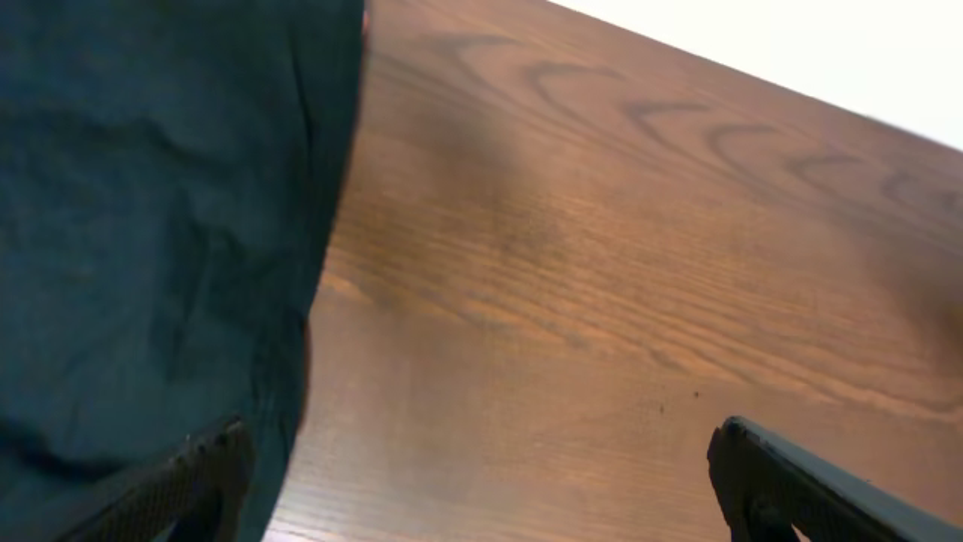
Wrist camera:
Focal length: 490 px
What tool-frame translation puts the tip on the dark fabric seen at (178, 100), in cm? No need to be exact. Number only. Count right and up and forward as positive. (-19, 4, 25)
